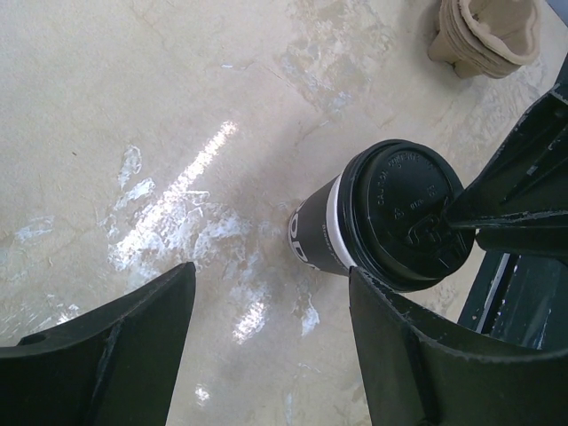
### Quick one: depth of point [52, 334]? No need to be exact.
roughly 3 in

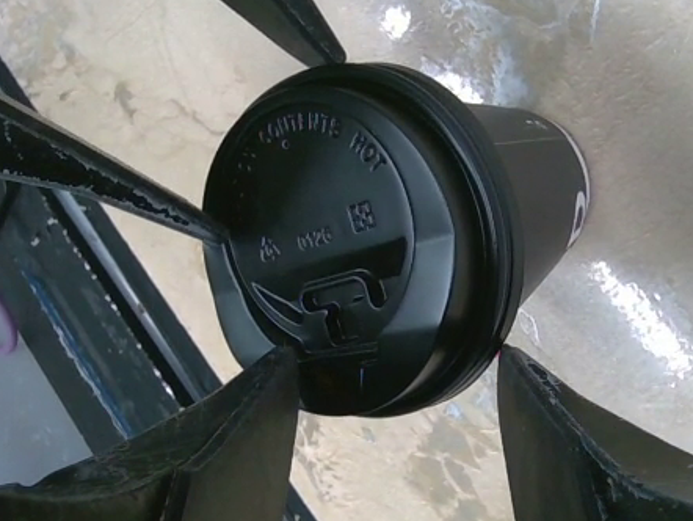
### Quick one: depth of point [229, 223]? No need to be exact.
roughly 6 in

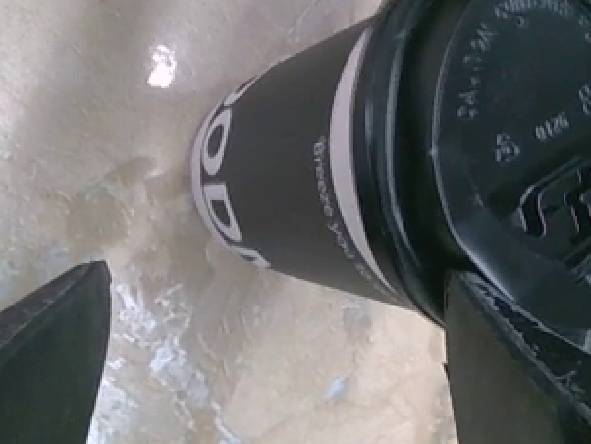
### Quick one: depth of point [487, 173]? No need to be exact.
roughly 6 in

